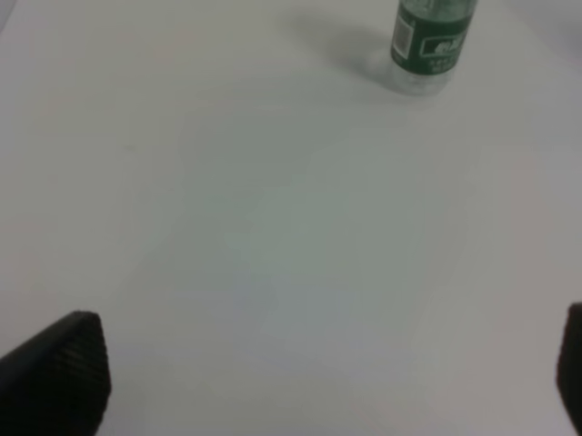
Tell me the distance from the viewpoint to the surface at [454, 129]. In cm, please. About 42.3 cm
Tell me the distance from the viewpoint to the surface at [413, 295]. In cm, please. About 33.1 cm
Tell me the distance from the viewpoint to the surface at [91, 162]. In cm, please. About 40.3 cm
